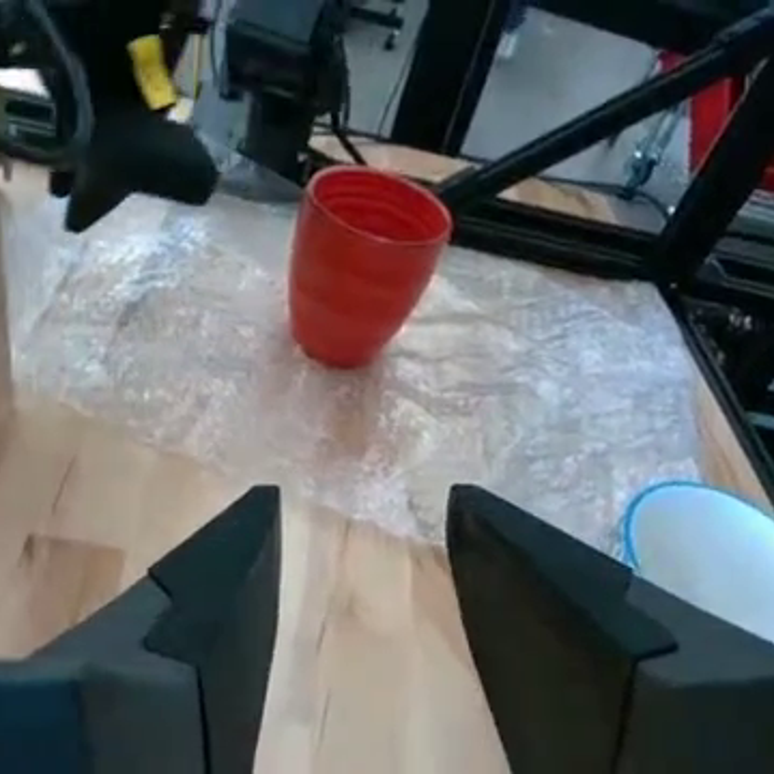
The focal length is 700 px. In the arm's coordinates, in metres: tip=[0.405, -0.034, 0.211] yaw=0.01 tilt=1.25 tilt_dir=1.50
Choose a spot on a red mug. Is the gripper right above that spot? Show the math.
Red mug: at (362, 263)
Going straight down, the gripper lands: below the image
Gap right in the image ≈ 0.046 m
Gap up in the image ≈ 0.281 m
Image right, in the arm's axes = (cos(yaw), sin(yaw)) = (cos(0.01), sin(0.01)) = (1.000, 0.010)
Image up, in the arm's axes = (-sin(yaw), cos(yaw)) = (-0.010, 1.000)
Move = gap right × image right + gap up × image up = 0.046 × (1.000, 0.010) + 0.281 × (-0.010, 1.000) = (0.043, 0.281) m
Target = tip + move = (0.405, -0.034) + (0.043, 0.281) = (0.448, 0.247) m
Length of the move = √(0.043² + 0.281²) = 0.284 m
Lined up (within 0.02 m)? 0.284 ≥ 0.02, so no
